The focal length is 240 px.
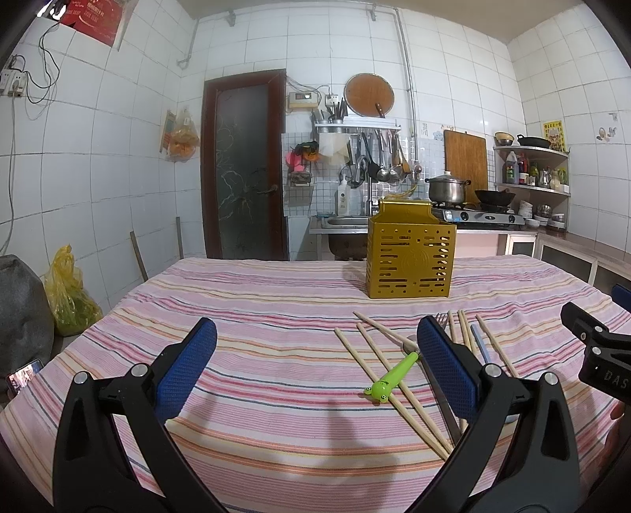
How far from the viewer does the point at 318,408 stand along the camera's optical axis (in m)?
0.18

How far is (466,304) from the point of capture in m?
0.34

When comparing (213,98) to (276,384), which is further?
(213,98)

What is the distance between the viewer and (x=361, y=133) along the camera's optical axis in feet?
4.87

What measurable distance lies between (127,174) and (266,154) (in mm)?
958

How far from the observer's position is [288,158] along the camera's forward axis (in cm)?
157.0

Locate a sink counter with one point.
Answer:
[339, 222]

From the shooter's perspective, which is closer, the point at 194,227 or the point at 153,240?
the point at 153,240

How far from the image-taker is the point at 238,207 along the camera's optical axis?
1.70 meters

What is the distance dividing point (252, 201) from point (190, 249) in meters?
0.64

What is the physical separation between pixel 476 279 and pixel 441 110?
1.69 meters

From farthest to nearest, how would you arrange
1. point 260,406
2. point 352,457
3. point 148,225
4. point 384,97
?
point 384,97, point 148,225, point 260,406, point 352,457

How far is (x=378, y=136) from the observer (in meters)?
1.50

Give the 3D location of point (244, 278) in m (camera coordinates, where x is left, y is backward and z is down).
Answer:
(0.143, -0.477, 0.055)

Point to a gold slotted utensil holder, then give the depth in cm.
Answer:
[410,259], 38.3 cm

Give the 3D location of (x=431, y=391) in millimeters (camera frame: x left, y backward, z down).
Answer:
(-110, -185, 133)

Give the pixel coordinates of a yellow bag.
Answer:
(66, 300)

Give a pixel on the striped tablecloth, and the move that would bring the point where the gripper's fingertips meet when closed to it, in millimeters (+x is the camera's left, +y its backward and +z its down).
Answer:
(276,300), offset (64, -260, 46)

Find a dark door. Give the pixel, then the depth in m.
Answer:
(242, 165), 1.620 m

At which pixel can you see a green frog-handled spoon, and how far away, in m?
[390, 379], 0.192 m

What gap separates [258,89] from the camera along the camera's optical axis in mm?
1471

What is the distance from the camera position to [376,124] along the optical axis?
1471 mm

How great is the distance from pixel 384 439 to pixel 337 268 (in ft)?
1.35
